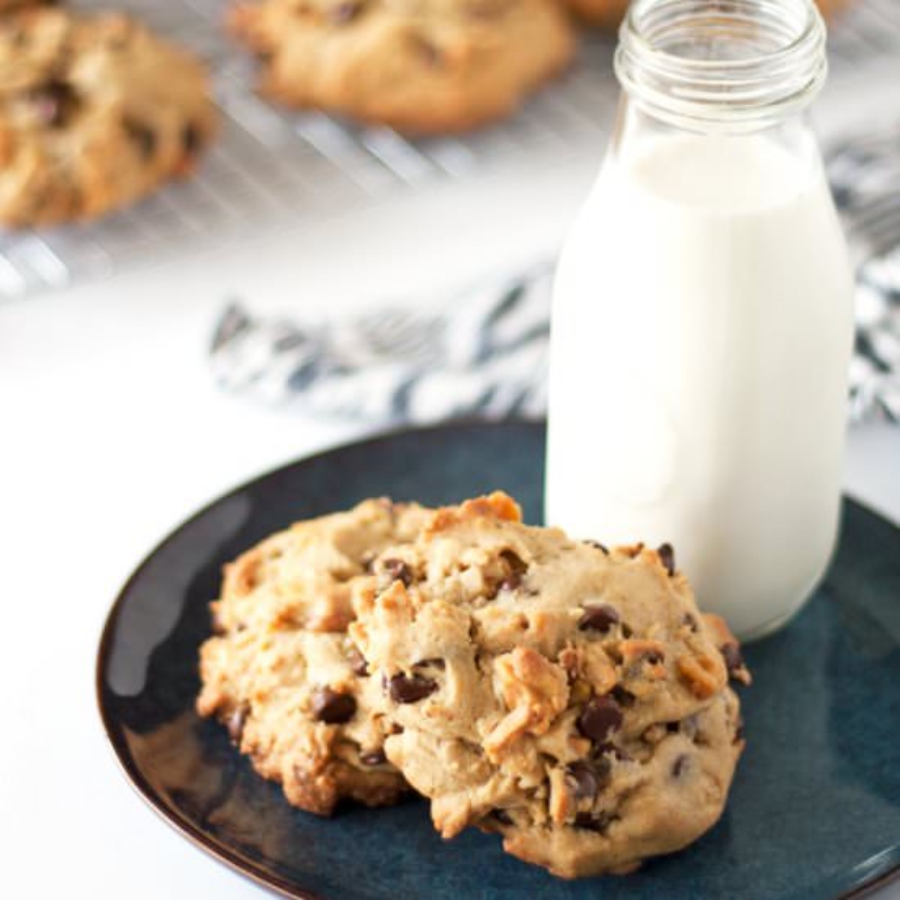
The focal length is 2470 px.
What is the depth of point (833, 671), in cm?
53.8
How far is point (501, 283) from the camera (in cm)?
68.6
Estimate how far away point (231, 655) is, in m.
0.516
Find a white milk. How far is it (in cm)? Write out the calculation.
Pixel: (704, 370)
Endpoints: (694, 139), (738, 630)
Size in the image = sqrt((738 - 694)**2 + (630 - 139)**2) = 493 px
Real size ~ 10.5 cm
Depth = focal length * real size / size in the image = 2470 * 10.5 / 493 = 52.6 cm
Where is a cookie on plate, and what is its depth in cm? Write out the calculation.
Pixel: (550, 688)
Endpoints: (377, 560), (717, 815)
Size in the image = sqrt((717 - 377)**2 + (815 - 560)**2) = 425 px
Real size ~ 8.2 cm
Depth = focal length * real size / size in the image = 2470 * 8.2 / 425 = 47.7 cm
